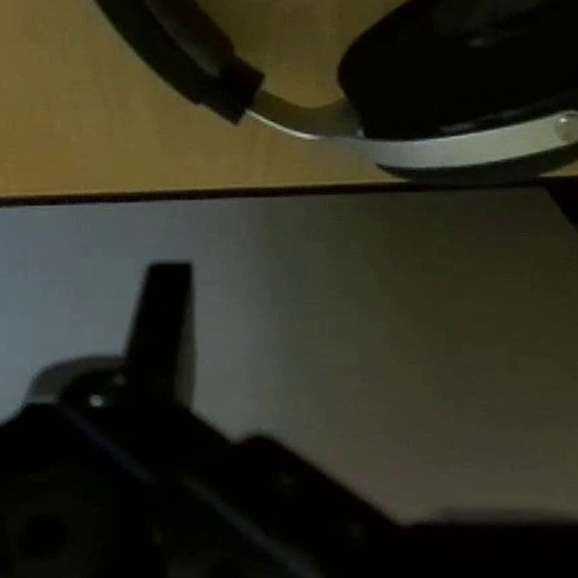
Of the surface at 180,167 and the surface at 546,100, the surface at 180,167 is lower.
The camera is 37 centimeters above the table.
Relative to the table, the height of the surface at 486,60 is 9 centimeters.
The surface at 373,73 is 6 centimeters above the table.
